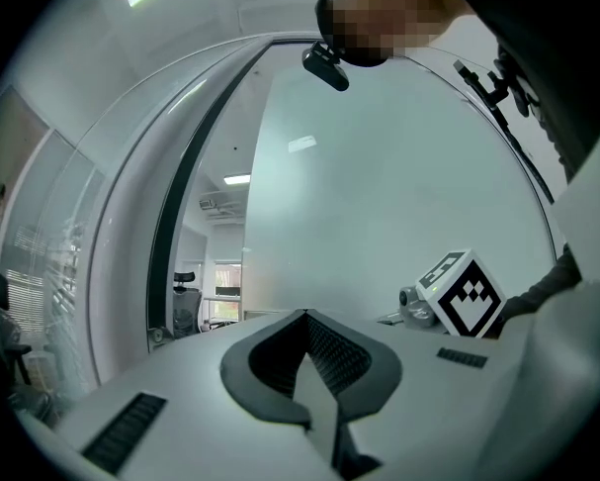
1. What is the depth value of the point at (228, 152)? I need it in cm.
291.8 cm
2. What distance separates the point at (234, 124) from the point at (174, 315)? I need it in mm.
3184 mm
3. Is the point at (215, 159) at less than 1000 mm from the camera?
no
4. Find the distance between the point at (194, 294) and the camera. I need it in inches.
61.2 in
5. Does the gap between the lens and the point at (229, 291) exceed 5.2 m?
no
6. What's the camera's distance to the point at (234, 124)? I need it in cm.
227.4 cm
